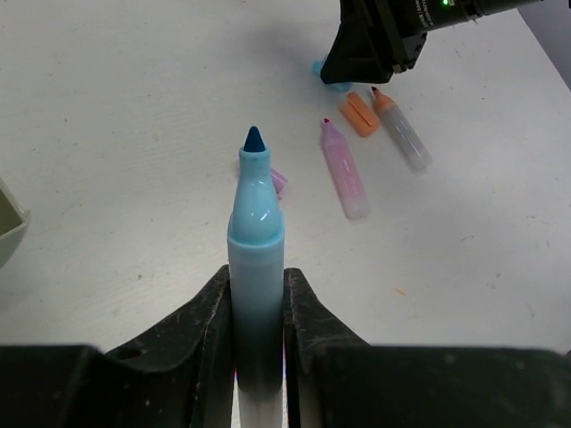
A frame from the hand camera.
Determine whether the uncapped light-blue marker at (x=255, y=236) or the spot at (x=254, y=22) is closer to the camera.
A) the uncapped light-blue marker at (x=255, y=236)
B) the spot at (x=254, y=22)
A
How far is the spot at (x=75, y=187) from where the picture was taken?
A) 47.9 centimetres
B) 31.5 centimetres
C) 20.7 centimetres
B
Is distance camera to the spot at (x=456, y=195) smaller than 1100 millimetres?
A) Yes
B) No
A
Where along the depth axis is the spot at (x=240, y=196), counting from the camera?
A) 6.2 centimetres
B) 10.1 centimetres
B
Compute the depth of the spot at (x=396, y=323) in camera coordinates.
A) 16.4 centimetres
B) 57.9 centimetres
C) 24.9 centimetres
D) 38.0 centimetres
D
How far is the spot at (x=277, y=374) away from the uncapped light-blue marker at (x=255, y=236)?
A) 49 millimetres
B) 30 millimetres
A
